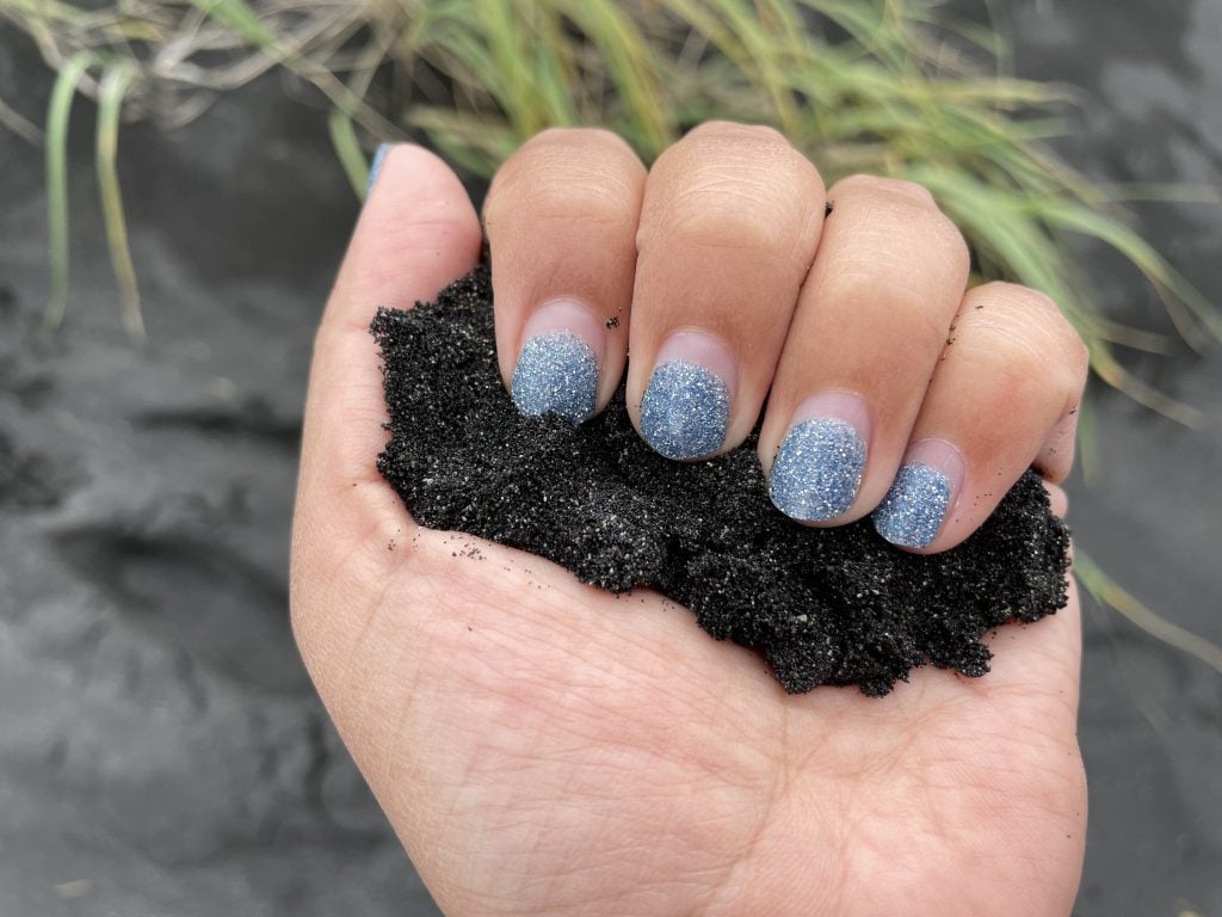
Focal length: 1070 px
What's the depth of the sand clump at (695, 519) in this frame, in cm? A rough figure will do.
10 centimeters
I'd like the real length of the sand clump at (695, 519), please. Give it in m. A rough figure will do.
0.07 meters
